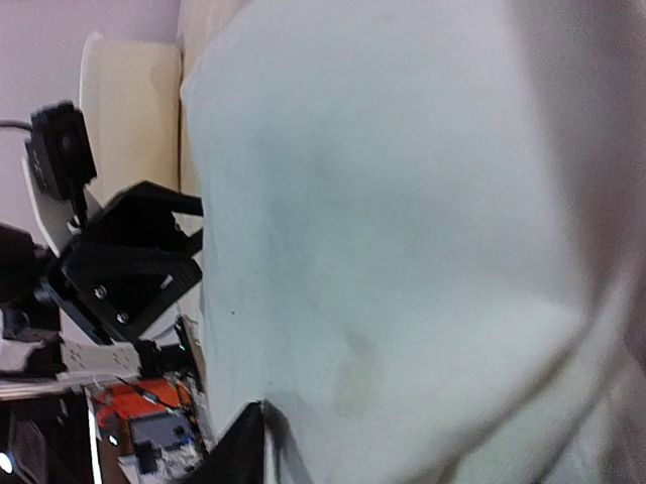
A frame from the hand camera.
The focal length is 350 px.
Estimate depth: pixel (441, 322). Measure in inches. Number only.
Answer:
3.0
Estimate depth: pixel (478, 175). Measure in inches. Number only.
Answer:
2.6
Estimate depth: pixel (490, 78). Measure in inches. Number only.
Answer:
2.4
Estimate depth: pixel (481, 344). Measure in inches. Number only.
Answer:
2.6
Estimate depth: pixel (350, 108). Measure in inches. Number only.
Answer:
4.0
Estimate depth: pixel (296, 59). Measure in inches. Number only.
Answer:
5.0
22 inches: is pixel (129, 164) farther than that from the camera?
Answer:
no
